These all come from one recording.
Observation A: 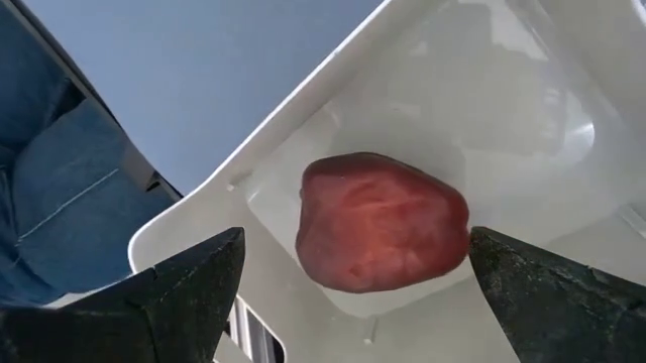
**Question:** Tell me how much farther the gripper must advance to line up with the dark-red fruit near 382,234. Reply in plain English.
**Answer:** 1.2 centimetres ahead.

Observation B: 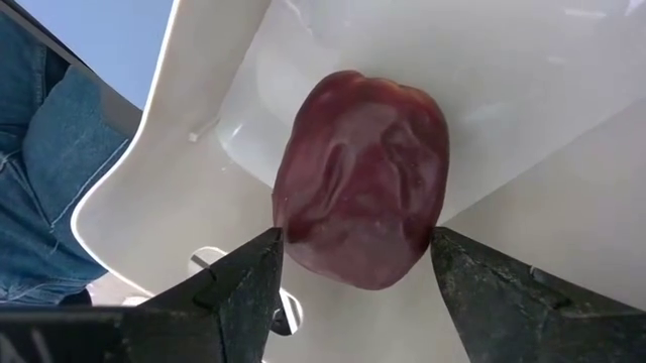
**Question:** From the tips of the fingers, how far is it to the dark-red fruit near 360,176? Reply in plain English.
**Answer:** roughly 2.1 centimetres

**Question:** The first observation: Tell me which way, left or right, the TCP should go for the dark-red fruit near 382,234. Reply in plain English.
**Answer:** Right.

